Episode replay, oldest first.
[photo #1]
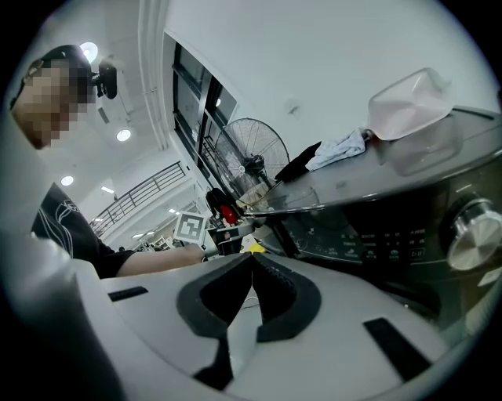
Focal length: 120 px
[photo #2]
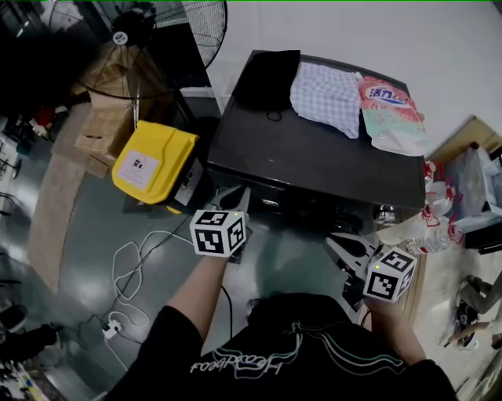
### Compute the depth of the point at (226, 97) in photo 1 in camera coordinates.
About 1.602 m

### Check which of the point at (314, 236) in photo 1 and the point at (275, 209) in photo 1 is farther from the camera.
The point at (275, 209) in photo 1

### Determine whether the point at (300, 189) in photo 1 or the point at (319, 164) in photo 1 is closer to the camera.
The point at (300, 189) in photo 1

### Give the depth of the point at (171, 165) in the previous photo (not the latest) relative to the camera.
About 4.510 m

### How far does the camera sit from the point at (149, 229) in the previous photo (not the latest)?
About 4.093 m

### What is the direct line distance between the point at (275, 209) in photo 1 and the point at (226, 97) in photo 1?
About 2.209 m

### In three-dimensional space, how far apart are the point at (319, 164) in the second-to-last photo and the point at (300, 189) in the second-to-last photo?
About 0.117 m

